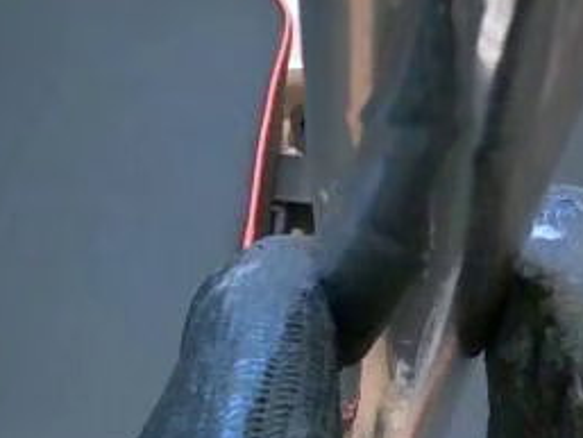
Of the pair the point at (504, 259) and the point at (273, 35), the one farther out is the point at (273, 35).
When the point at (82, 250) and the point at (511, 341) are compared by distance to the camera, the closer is the point at (511, 341).
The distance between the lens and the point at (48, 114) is 32.3 cm.
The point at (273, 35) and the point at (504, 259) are 28.7 cm apart.
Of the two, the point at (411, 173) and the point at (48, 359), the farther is the point at (48, 359).
